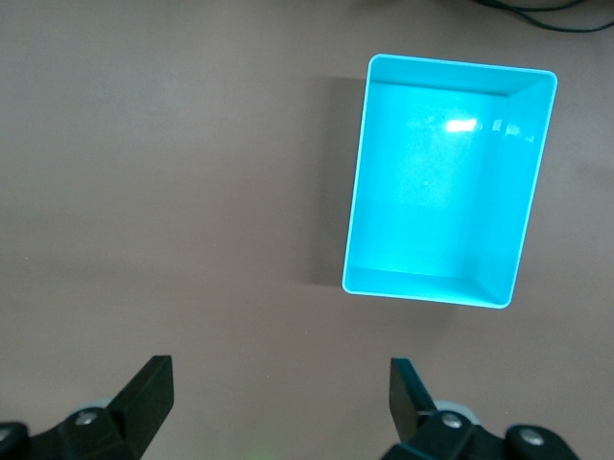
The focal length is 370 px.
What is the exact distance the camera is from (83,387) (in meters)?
0.683

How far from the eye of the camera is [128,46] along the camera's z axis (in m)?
0.575

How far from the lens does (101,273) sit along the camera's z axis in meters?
0.642

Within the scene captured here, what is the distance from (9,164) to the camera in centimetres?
61.3

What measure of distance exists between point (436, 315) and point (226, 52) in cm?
54.9

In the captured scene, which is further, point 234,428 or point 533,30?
point 234,428

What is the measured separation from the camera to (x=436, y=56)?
22.14 inches

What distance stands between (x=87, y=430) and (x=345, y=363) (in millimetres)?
597

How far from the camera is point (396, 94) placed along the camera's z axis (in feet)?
1.879

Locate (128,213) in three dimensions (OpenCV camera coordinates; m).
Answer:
(-0.305, -0.031, 0.622)

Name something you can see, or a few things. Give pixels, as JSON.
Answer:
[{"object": "bin", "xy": [533, 192]}]

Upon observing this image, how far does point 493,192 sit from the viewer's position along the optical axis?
581 mm

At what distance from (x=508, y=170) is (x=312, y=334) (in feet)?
1.347

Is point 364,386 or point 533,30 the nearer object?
point 533,30

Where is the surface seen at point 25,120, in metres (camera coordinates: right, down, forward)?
(-0.463, -0.182, 0.599)

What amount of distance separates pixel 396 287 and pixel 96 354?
1.802 ft

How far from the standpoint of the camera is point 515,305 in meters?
0.626
